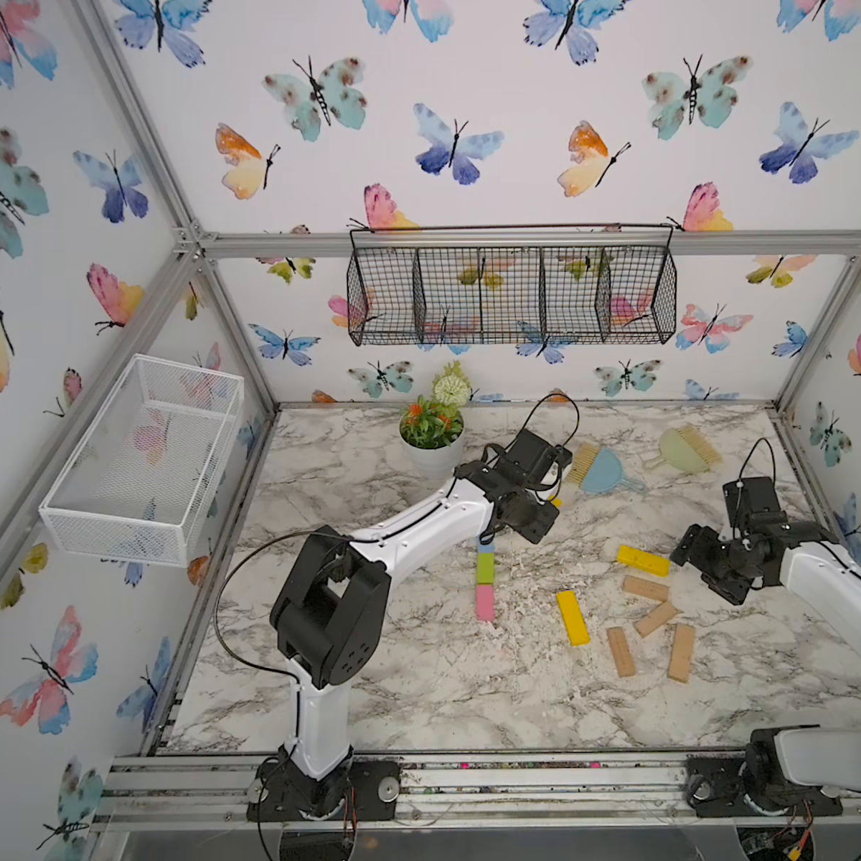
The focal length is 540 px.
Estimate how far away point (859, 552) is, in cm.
102.4
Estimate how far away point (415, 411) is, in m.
0.957
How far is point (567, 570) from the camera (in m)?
0.973
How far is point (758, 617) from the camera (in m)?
0.919
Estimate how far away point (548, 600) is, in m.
0.939
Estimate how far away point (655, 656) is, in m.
0.876
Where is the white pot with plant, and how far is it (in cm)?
(431, 426), 97.2 cm
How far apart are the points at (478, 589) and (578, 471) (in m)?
0.326
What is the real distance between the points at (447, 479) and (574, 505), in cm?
26.0
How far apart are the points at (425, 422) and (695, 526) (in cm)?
48.0
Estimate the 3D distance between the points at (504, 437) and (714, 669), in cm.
59.9
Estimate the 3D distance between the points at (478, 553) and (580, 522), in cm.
20.8
